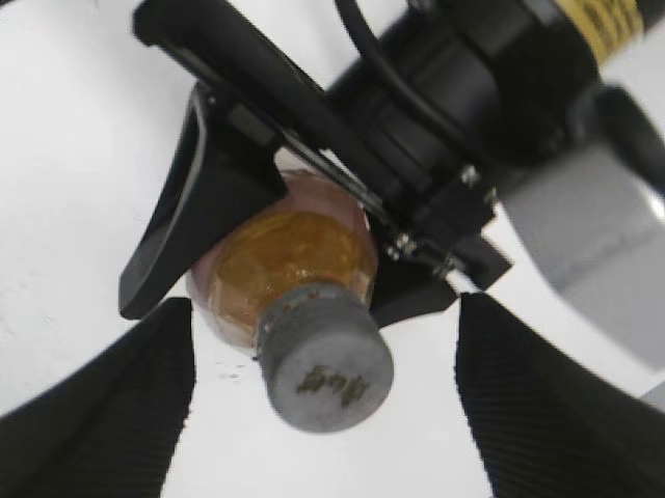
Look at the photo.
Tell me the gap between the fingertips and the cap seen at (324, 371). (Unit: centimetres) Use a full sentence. The gap between the jaw tips and the cap seen at (324, 371) is about 1.3 centimeters.
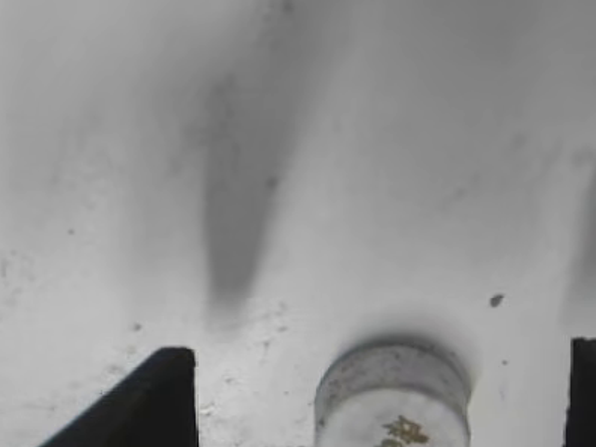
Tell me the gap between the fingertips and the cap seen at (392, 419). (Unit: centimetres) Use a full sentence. The gap between the jaw tips and the cap seen at (392, 419) is about 1.2 centimeters.
